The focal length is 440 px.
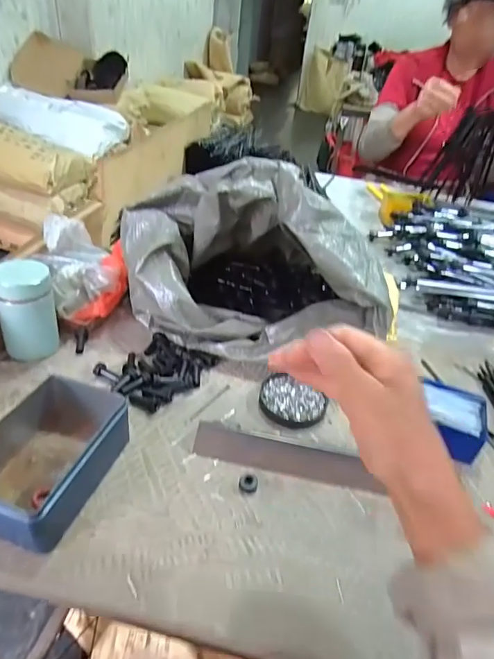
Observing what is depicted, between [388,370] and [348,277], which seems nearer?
[388,370]

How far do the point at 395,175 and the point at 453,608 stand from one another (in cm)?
165.5

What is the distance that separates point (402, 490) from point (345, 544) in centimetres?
18.4

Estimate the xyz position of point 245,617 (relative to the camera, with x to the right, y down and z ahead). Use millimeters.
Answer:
(-1, 236, 362)

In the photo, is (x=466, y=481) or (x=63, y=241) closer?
(x=466, y=481)

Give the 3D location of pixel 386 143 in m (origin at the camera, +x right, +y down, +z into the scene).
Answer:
(0.443, -0.591, 1.407)

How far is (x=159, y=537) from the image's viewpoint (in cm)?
40.4

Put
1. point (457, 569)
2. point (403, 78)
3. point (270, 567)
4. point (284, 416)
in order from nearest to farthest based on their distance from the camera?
point (457, 569), point (270, 567), point (284, 416), point (403, 78)

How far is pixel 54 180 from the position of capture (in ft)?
7.331

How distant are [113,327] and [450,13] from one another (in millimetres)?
1470

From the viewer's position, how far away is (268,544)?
413 millimetres

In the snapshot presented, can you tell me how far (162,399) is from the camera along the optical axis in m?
0.527

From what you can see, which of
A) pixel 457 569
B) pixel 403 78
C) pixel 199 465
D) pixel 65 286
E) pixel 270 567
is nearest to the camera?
pixel 457 569

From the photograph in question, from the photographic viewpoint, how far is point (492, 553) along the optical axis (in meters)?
0.250

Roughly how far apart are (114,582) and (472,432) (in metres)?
0.412

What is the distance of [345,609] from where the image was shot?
37.3 cm

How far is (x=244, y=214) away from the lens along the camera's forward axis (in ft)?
2.078

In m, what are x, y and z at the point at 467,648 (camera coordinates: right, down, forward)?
(0.116, 0.168, 0.233)

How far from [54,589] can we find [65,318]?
0.356 metres

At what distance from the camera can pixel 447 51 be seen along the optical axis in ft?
4.809

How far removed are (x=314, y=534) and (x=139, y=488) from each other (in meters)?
0.179

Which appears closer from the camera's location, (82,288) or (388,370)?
(388,370)

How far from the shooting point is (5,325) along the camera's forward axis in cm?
55.0
